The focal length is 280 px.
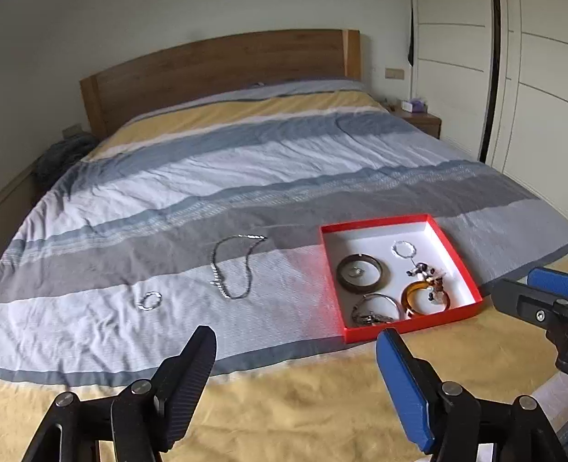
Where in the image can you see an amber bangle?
[416, 295]

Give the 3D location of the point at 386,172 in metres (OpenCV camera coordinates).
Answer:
(0.268, -0.157, 0.702)

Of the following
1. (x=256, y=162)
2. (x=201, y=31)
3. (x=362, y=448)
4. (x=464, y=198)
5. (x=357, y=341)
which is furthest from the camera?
(x=201, y=31)

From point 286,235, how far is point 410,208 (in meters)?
0.27

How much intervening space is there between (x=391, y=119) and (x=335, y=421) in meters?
1.29

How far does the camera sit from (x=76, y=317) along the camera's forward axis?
1.259ft

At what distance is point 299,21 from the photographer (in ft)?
4.84

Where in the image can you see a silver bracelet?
[374, 309]

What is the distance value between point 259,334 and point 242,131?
3.161ft

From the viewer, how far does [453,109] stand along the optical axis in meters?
1.52

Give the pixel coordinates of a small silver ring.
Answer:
[150, 300]

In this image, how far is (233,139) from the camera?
1045 millimetres

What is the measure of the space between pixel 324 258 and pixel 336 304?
8.3cm

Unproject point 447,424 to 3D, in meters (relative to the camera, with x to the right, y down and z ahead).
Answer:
(0.045, 0.052, 0.055)

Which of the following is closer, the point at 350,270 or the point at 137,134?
the point at 350,270

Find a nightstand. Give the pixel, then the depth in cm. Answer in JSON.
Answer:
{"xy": [420, 121], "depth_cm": 165.7}

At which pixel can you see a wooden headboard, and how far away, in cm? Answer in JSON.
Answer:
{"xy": [221, 63], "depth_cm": 151.3}

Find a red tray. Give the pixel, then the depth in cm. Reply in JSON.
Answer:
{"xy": [411, 259], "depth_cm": 43.5}

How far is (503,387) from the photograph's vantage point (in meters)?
0.23

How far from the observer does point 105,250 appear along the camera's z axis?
1.778ft

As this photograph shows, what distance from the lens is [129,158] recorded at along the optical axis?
1.08 m

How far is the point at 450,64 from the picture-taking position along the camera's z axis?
4.564 feet

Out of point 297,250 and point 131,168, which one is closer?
point 297,250
